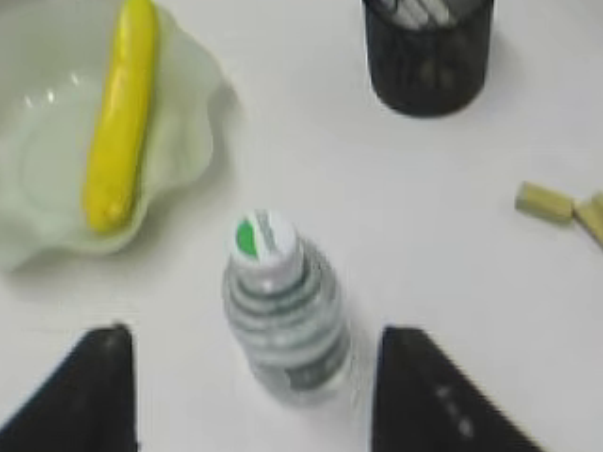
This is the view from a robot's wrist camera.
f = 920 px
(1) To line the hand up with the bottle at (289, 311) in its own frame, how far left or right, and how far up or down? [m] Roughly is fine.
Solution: right by 0.02 meters, down by 0.15 meters
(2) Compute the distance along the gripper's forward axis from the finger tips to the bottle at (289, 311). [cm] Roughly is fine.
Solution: 27 centimeters
